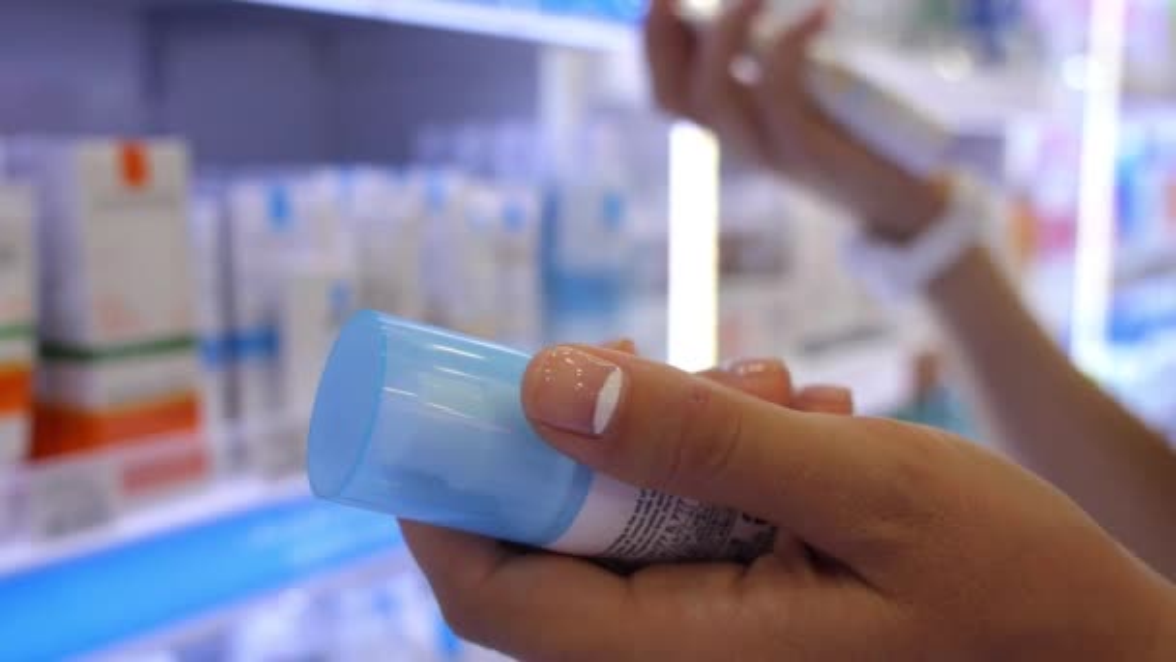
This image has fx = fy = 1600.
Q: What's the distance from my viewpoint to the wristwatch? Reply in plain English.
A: Looking through the camera, the wristwatch is about 26.6 in away.
